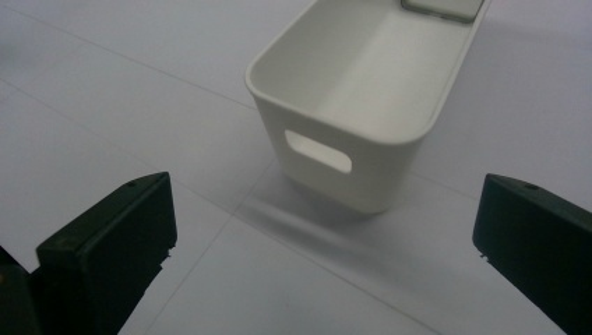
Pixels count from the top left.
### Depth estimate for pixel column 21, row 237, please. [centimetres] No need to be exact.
Close to 23 cm.

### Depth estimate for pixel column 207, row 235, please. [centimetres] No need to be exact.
Close to 22 cm.

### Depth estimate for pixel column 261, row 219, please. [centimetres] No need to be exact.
Close to 22 cm.

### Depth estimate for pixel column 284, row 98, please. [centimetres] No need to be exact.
Close to 21 cm.

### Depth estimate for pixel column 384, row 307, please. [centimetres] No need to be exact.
Close to 18 cm.

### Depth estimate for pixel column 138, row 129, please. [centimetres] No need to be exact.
Close to 28 cm.

